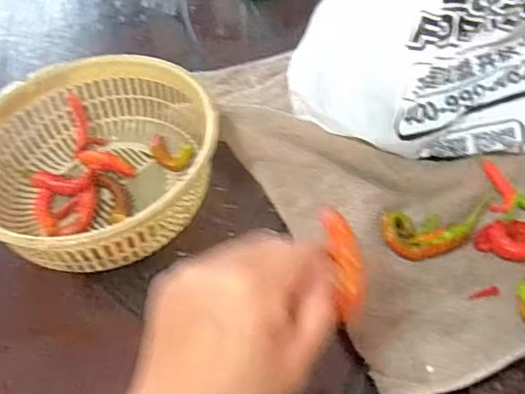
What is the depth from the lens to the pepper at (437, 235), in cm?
38.0
